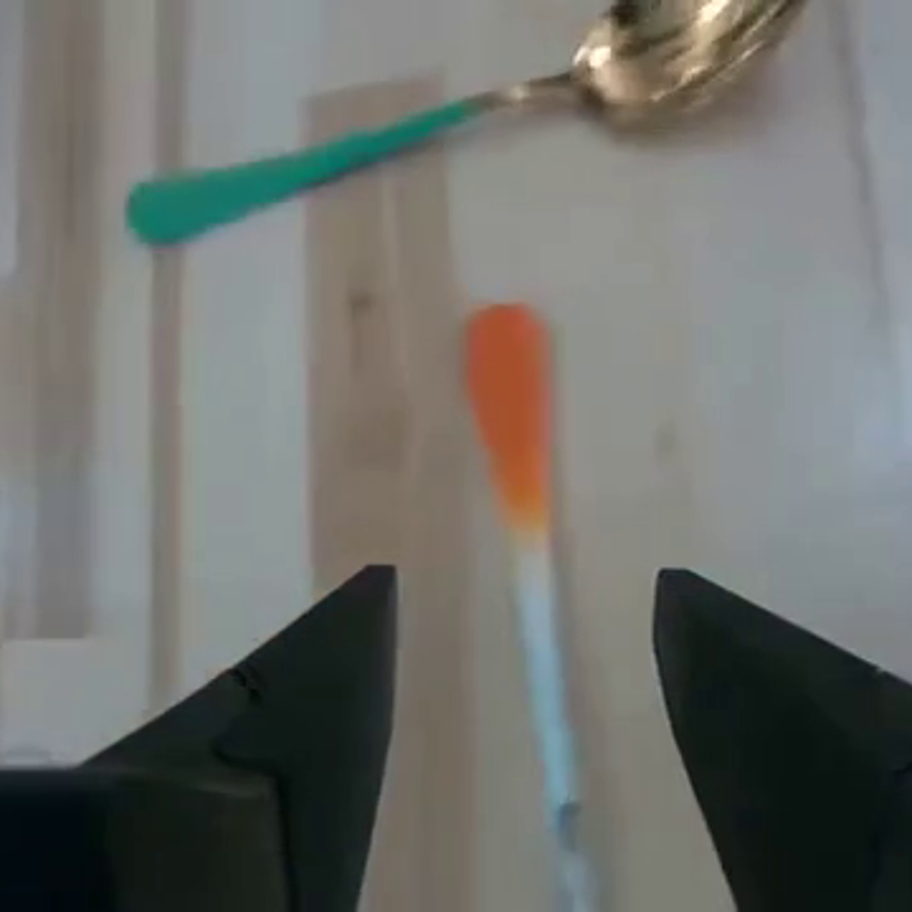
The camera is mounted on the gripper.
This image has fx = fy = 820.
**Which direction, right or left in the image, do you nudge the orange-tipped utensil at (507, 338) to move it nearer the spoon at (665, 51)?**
right

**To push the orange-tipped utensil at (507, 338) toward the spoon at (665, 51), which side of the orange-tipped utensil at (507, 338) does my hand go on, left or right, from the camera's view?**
left

